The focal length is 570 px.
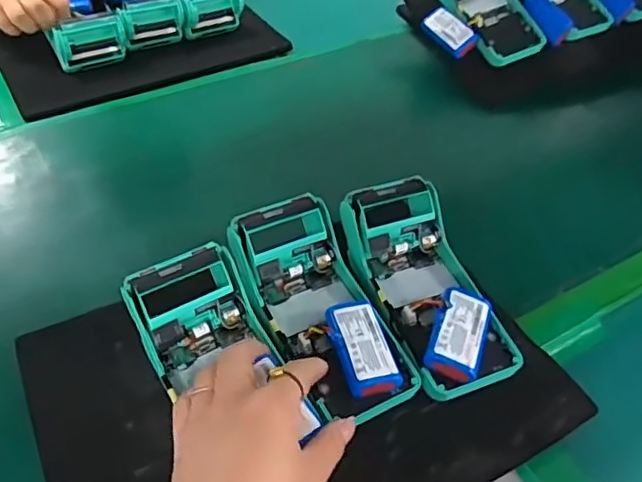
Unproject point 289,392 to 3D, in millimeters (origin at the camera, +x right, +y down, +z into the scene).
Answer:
(-17, 83, 313)

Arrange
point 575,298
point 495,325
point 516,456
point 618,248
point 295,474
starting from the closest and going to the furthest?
point 295,474
point 516,456
point 495,325
point 575,298
point 618,248

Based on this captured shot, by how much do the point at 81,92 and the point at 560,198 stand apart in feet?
1.997

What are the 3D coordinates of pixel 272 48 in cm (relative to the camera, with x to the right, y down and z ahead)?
(-6.4, -25.5, 75.9)

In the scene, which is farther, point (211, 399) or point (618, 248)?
point (618, 248)

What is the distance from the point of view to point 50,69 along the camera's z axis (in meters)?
0.689

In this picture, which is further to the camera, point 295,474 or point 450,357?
point 450,357

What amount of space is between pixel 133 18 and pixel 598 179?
0.595m

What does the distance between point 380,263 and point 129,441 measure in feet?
0.749

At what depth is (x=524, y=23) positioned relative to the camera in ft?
2.300

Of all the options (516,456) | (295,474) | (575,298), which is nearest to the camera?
(295,474)

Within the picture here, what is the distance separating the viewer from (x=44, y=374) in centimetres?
40.0

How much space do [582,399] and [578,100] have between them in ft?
1.475

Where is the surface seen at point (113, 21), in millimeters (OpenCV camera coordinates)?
(-243, -257, 670)

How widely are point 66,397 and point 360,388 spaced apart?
0.659 feet

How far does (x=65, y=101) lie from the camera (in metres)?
0.675

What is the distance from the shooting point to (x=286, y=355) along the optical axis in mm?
398

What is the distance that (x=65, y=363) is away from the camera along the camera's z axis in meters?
0.408

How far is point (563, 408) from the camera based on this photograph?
398mm

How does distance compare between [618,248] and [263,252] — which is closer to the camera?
[263,252]

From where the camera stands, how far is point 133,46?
734 millimetres

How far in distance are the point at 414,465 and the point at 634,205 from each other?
0.470 meters

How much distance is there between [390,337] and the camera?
408 millimetres
